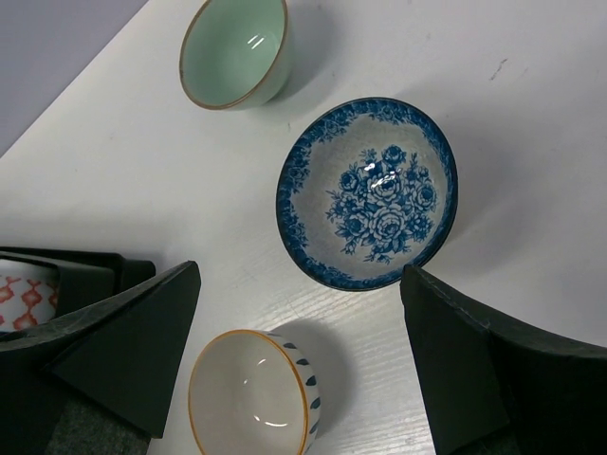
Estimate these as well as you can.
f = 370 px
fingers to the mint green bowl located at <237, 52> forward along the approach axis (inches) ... 11
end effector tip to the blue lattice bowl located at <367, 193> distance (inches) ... 5
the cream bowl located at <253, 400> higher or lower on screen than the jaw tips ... lower
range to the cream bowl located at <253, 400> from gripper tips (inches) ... 9
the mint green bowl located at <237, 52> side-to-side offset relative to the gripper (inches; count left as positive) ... 3
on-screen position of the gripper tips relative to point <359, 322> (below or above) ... above
